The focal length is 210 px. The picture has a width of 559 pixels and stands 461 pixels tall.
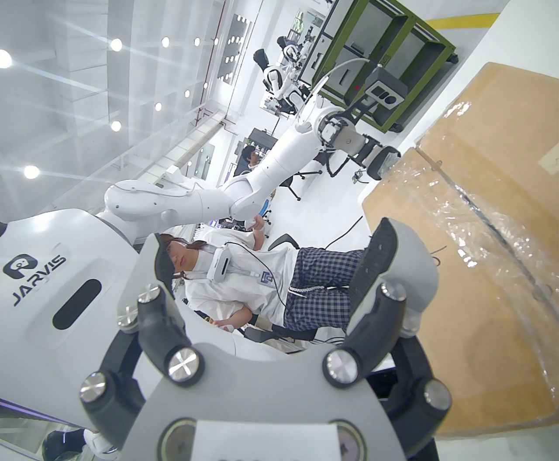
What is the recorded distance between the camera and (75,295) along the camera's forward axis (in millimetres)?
255

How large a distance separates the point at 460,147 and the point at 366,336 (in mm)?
266

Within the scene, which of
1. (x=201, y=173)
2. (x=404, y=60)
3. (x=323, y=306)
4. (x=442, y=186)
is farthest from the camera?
(x=201, y=173)

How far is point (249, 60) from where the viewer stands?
5104 millimetres

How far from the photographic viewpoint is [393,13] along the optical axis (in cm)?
117.0

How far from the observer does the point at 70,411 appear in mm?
231

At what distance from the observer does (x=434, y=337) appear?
0.179 metres

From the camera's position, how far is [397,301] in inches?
2.74

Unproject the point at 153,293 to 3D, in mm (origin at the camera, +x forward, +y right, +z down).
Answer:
(77, -44, 26)

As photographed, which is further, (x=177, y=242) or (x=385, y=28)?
(x=385, y=28)

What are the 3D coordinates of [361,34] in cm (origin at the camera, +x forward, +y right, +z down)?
(132.7, 62.5, -130.5)

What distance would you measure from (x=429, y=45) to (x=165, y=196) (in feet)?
6.262

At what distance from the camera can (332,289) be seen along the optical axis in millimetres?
882

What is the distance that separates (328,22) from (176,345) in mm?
2076

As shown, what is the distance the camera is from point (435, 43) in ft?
3.963

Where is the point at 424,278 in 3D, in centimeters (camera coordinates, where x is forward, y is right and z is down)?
(7.5, 5.8, 2.0)

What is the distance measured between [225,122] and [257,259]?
18.705 feet

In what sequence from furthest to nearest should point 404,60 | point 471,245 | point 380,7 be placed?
1. point 404,60
2. point 380,7
3. point 471,245

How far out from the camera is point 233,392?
0.052 m

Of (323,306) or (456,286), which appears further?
(323,306)

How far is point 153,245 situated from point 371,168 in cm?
38.3

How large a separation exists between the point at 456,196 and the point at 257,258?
0.860 m

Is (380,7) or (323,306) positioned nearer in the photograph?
(323,306)
